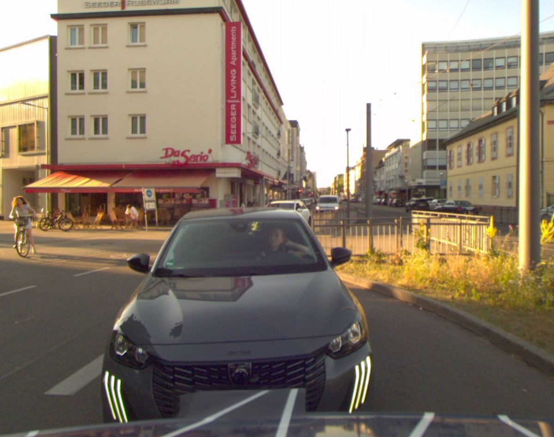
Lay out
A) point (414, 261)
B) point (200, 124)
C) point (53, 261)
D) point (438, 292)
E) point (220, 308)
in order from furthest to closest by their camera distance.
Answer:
point (200, 124) → point (53, 261) → point (414, 261) → point (438, 292) → point (220, 308)

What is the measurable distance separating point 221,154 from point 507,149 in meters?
27.5

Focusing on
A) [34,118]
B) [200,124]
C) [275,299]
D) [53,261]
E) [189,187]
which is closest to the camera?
[275,299]

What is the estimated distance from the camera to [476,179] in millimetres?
45719

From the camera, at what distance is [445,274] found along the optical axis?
7.41 metres

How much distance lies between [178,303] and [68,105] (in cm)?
2714

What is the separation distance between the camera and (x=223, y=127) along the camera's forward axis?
2633cm

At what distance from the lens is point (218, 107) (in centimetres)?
2524

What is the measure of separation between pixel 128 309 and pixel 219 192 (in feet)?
74.5

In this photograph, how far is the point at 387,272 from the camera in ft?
28.4

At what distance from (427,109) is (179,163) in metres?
56.0

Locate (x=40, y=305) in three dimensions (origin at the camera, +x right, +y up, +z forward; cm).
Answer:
(-383, -140, 698)

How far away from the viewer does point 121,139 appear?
2597cm

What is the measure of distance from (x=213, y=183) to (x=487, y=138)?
3115 centimetres

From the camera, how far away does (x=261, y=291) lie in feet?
10.3

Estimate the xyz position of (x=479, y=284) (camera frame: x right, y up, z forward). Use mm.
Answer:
(3062, -993, 6368)

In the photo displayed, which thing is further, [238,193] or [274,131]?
[274,131]

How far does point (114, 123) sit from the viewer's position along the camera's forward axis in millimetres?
25956

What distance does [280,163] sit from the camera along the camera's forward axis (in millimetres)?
63841

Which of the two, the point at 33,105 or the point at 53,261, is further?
the point at 33,105

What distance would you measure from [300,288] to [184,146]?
23.6 meters

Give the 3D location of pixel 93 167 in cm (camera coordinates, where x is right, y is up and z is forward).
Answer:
(-1060, 298, 2456)

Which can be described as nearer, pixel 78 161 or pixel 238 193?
pixel 78 161
